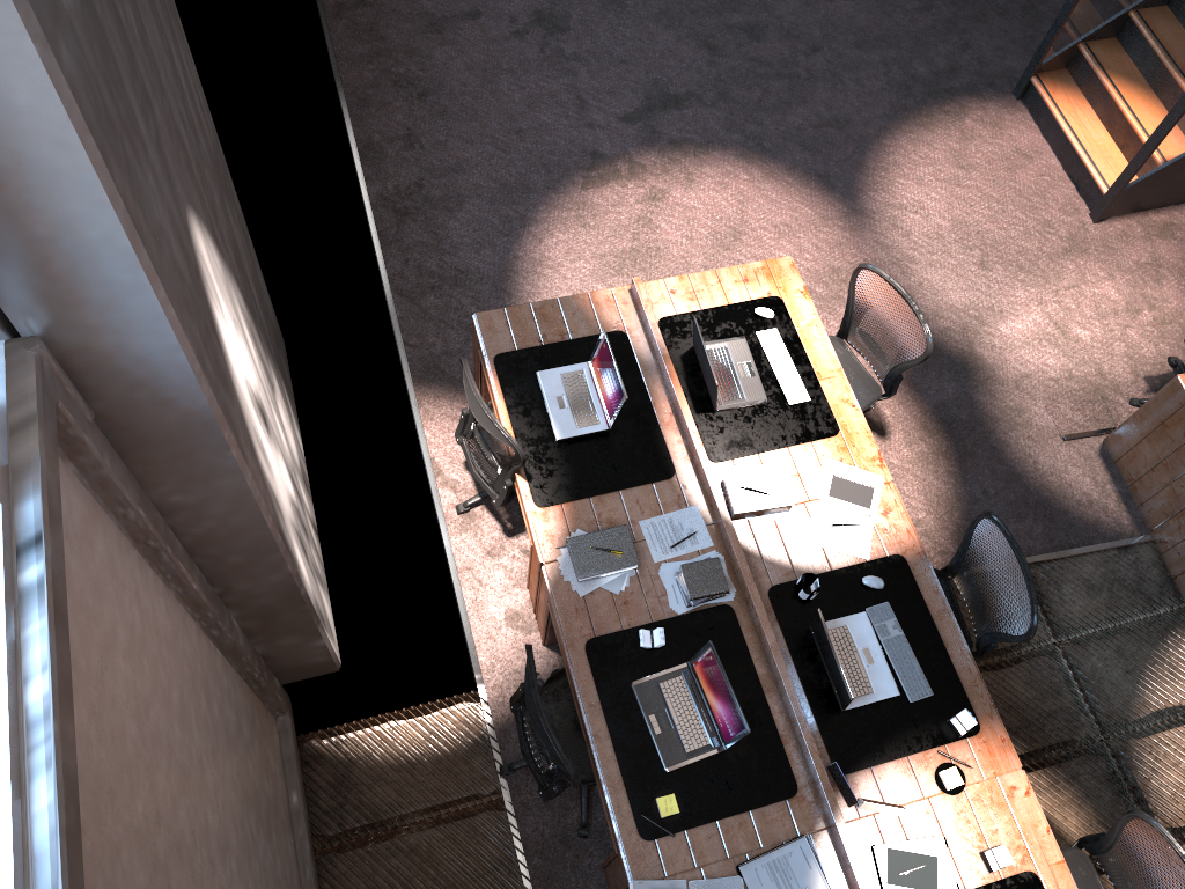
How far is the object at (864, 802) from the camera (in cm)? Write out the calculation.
Edge pixels: (831, 763), (903, 809)
Physical size ~ 34.6 cm
Apparent size = sqrt((903 - 831)**2 + (809 - 763)**2) = 85 px
Focal length ~ 1030 px
Distance = focal length * physical size / apparent size = 1030 * 34.6 / 85 = 419.3 cm
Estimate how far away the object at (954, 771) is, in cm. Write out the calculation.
Edge pixels: (947, 752), (947, 794)
Physical size ~ 17.2 cm
Apparent size = 794 - 752 = 42 px
Distance = focal length * physical size / apparent size = 1030 * 17.2 / 42 = 421.8 cm
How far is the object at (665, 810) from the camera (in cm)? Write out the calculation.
Edge pixels: (672, 792), (672, 836)
Physical size ~ 17.4 cm
Apparent size = 836 - 792 = 44 px
Distance = focal length * physical size / apparent size = 1030 * 17.4 / 44 = 407.3 cm
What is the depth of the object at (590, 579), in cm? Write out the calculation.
Edge pixels: (557, 560), (637, 560)
Physical size ~ 35.3 cm
Apparent size = 637 - 557 = 80 px
Distance = focal length * physical size / apparent size = 1030 * 35.3 / 80 = 454.5 cm
